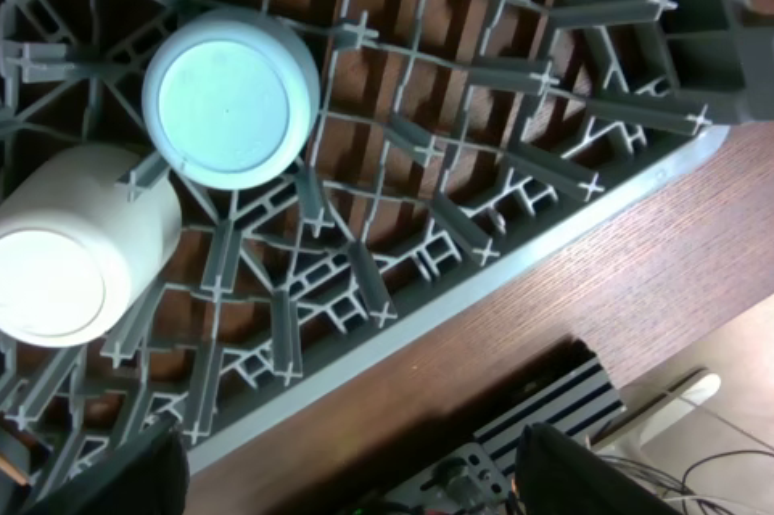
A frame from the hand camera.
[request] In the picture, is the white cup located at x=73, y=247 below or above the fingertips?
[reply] Above.
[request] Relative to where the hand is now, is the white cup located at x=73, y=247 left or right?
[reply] Left.
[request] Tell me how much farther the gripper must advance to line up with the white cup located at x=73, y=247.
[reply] 0.100 meters.
